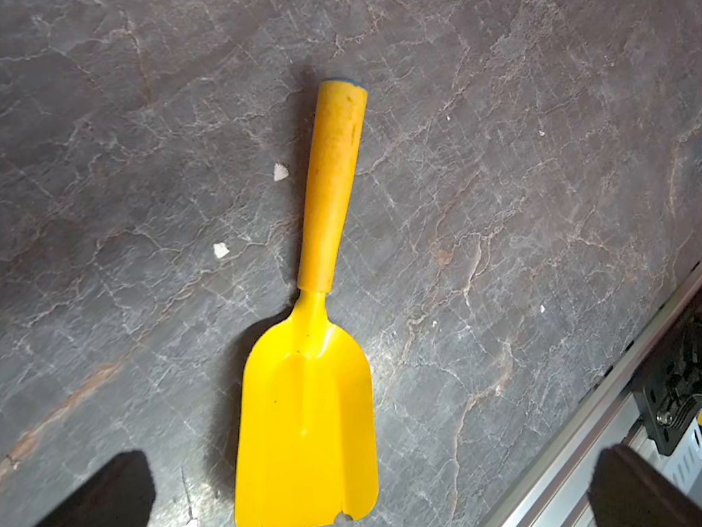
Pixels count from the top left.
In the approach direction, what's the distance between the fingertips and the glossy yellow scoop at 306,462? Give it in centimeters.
about 8.4 centimeters
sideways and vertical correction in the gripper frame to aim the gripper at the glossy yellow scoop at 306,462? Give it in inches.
left: 1.2 inches, then down: 4.5 inches
